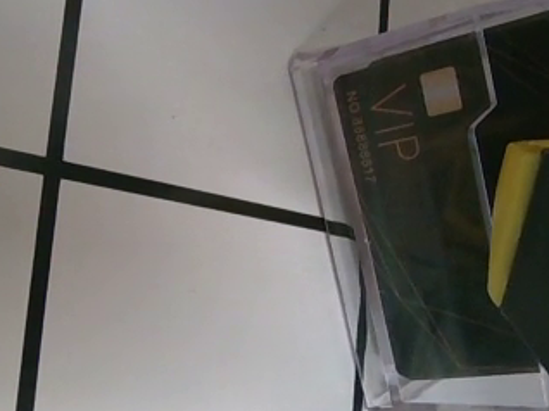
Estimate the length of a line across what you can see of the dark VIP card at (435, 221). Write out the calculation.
Physical span ≈ 8.5 cm
Opposite edges: (404, 54), (464, 375)
Span in the image = √((464 − 404)² + (375 − 54)²) = 327 px
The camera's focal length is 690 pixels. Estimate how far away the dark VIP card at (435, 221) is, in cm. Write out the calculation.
Distance = focal length × physical span / span in the image = 690 × 8.5 / 327 = 17.9 cm
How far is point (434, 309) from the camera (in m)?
0.180
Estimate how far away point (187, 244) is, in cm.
16.7
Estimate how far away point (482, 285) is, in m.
0.170
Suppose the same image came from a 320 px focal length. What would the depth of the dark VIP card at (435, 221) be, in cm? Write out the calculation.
Distance = focal length × physical span / span in the image = 320 × 8.5 / 327 = 8.3 cm
